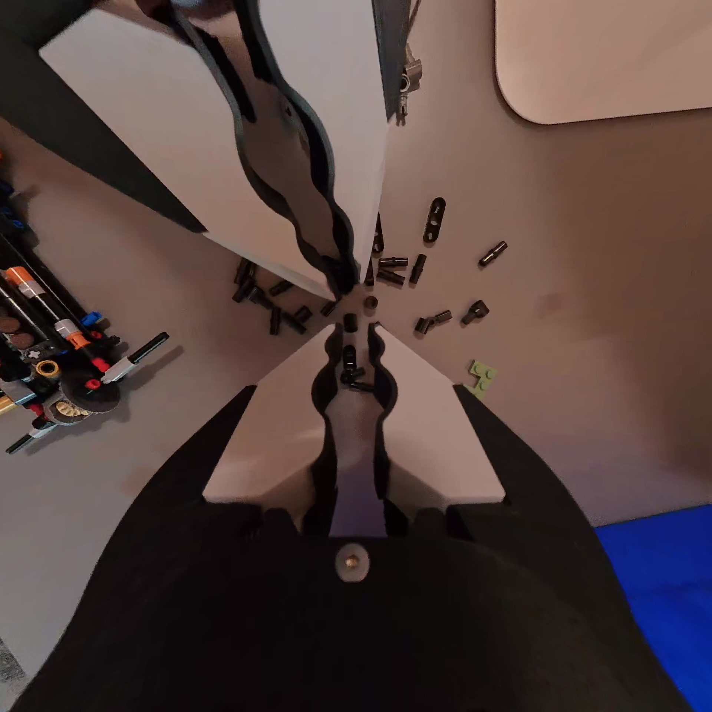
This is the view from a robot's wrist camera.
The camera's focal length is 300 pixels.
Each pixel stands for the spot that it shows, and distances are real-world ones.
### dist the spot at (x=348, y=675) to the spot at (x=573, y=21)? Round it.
10 inches

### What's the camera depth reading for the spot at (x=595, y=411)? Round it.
8 inches

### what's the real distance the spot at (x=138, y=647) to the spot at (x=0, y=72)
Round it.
4 inches

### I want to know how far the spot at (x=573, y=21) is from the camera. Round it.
6 inches

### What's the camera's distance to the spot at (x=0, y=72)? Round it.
2 inches

